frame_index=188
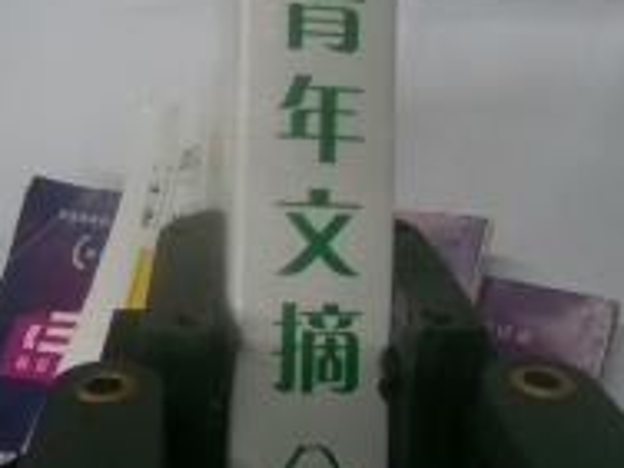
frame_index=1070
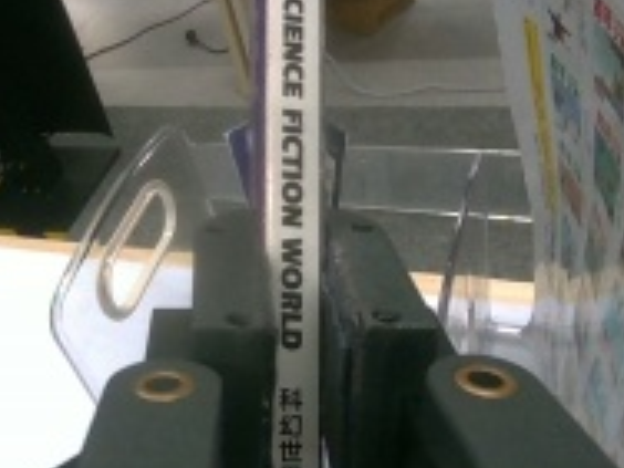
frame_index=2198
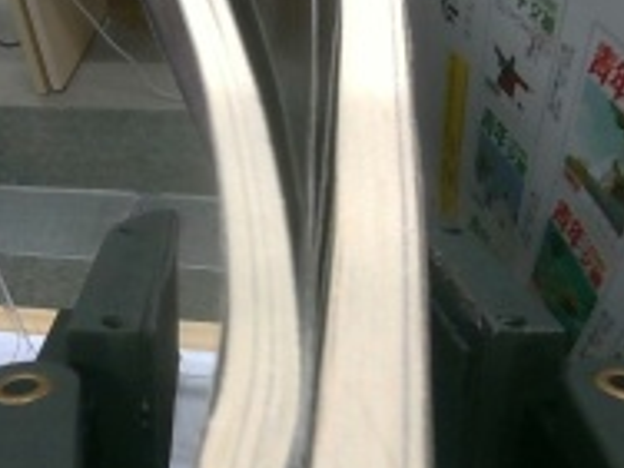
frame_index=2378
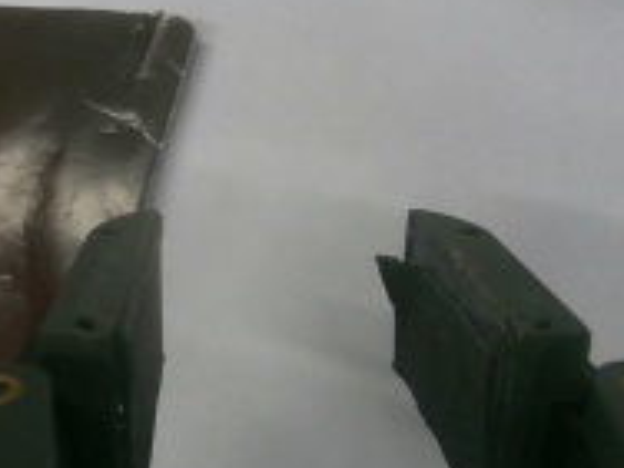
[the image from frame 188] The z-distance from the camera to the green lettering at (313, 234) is 8.3 centimeters.
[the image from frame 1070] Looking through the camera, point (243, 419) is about 7.8 centimeters away.
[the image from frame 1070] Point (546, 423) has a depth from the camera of 6.7 centimeters.
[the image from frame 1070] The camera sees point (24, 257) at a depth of 55.1 centimeters.
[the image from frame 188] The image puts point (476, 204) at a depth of 24.0 centimeters.
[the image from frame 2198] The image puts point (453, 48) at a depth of 17.1 centimeters.
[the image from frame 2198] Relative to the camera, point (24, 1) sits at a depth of 150.8 centimeters.
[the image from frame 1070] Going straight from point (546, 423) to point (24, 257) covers 54.4 centimeters.
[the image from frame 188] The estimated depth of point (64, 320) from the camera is 26.3 centimeters.
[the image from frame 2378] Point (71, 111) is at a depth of 15.0 centimeters.
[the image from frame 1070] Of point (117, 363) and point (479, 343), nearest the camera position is point (117, 363).
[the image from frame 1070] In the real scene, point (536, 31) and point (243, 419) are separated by 20.0 centimeters, point to point.
